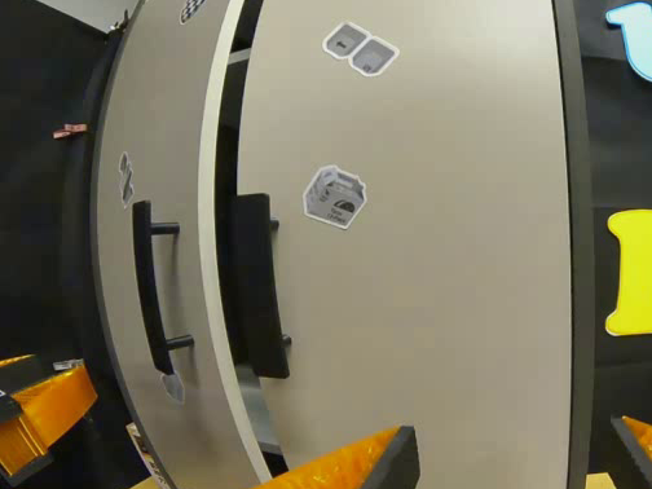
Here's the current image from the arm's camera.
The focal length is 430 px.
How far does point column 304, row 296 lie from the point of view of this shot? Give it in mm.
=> 329 mm
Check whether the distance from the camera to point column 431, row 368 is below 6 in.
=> no
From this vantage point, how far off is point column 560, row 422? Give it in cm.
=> 25.8 cm
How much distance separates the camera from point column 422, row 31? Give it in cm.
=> 28.6 cm
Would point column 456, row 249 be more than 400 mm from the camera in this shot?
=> no
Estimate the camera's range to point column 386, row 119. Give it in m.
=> 0.298 m
